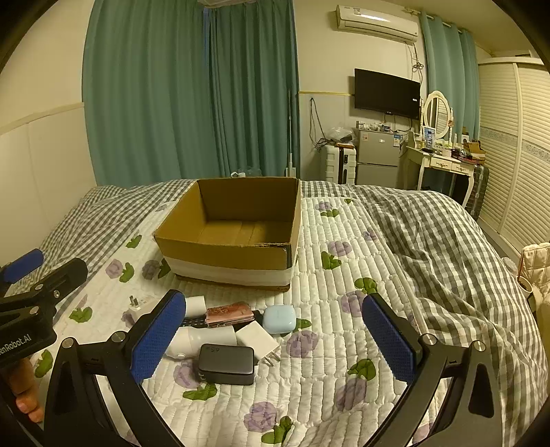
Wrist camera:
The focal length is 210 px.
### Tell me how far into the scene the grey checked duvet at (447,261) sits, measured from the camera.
25.2 centimeters

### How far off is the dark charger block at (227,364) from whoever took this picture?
20.8 centimeters

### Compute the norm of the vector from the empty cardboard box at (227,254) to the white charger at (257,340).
12.7 centimeters

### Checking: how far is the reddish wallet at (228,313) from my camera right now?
28.7 centimeters

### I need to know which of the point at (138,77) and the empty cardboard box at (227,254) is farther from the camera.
the point at (138,77)

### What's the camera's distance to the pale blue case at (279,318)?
28.9 centimeters

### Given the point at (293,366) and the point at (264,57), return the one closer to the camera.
the point at (293,366)

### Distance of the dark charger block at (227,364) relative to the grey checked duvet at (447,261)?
34.8 centimeters

